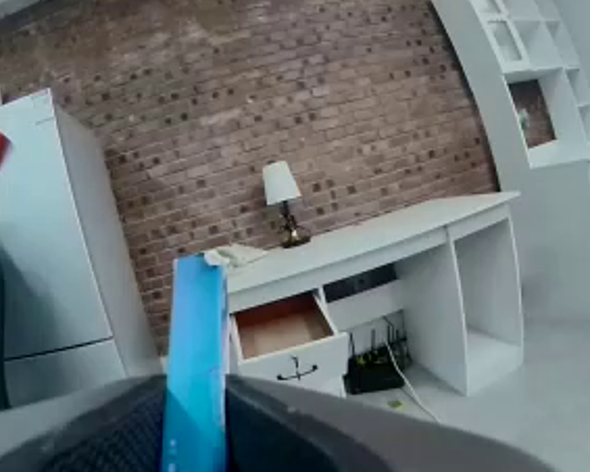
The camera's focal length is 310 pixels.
The z-distance from the camera to the drawer at <282, 320> is 1123 millimeters.
The z-distance from the camera to the spot at pixel <251, 17> is 1476 millimeters.
The z-distance from the camera to the spot at pixel <11, 381> is 709 millimeters.
The z-distance from the camera to the spot at pixel <32, 11> is 1125 millimeters.
